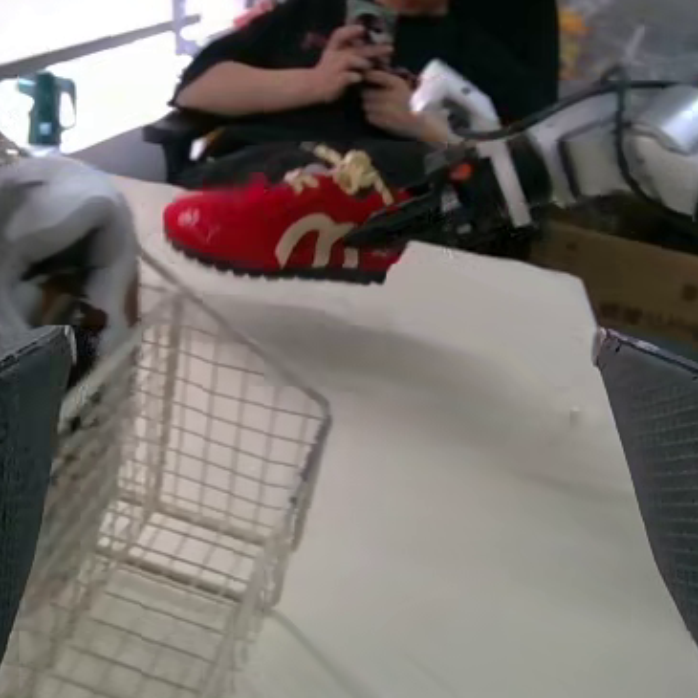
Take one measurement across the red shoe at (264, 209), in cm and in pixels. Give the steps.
Real size ≈ 13.4 cm
Endpoints: (171, 204), (370, 216)
Size in the image = √((370 − 171)² + (216 − 204)²) = 199 px
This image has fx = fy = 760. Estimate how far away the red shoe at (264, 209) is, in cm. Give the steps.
Depth = focal length × real size / size in the image = 760 × 13.4 / 199 = 51.2 cm
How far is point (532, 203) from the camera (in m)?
0.473
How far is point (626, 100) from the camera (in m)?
0.432
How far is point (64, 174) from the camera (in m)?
0.227
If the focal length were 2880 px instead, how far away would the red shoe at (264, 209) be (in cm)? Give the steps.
Depth = focal length × real size / size in the image = 2880 × 13.4 / 199 = 193.9 cm
